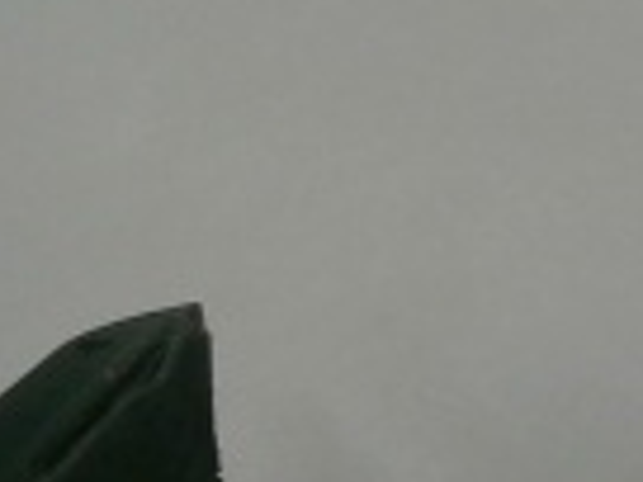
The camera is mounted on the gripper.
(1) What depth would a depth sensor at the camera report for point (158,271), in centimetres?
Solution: 21.2cm
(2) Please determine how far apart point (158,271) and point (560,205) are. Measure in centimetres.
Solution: 8.2cm
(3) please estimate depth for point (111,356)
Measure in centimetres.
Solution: 8.5cm
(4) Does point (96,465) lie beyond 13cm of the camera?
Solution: No
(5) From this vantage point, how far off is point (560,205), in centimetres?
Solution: 21.1cm
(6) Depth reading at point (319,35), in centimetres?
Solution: 26.6cm
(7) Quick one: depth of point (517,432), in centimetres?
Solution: 17.2cm
